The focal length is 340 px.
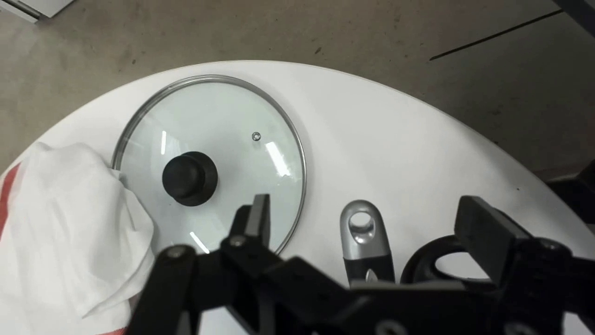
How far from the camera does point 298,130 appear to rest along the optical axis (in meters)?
0.392

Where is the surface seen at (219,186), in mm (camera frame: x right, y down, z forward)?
(-92, 23, 405)

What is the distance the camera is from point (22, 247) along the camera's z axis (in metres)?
0.398

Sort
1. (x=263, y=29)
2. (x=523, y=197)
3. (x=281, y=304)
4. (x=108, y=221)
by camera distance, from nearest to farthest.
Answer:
(x=281, y=304)
(x=523, y=197)
(x=108, y=221)
(x=263, y=29)

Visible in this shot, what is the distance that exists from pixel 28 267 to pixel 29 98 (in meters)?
1.477

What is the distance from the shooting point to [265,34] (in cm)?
126.6

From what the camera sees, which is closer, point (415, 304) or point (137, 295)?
point (415, 304)

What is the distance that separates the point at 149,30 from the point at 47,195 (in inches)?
47.73

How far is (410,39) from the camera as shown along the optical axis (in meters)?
1.134

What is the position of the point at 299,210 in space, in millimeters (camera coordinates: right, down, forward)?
(2, 48, 376)

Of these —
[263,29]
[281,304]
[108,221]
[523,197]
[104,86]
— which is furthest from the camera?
[104,86]

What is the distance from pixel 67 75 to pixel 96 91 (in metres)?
0.180

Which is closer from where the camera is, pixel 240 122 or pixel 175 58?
pixel 240 122

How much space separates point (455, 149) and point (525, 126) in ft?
2.825

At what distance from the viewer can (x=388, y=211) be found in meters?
0.358

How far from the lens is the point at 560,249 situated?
11.6 cm

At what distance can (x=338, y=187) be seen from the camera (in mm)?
374

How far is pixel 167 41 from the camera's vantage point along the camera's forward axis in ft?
4.480

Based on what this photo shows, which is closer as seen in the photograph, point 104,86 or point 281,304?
point 281,304

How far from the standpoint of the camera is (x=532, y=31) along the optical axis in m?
1.045

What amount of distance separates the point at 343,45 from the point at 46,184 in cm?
102.0

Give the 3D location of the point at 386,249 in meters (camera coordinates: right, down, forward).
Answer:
(0.053, 0.049, 0.204)

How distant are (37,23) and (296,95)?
68.36 inches
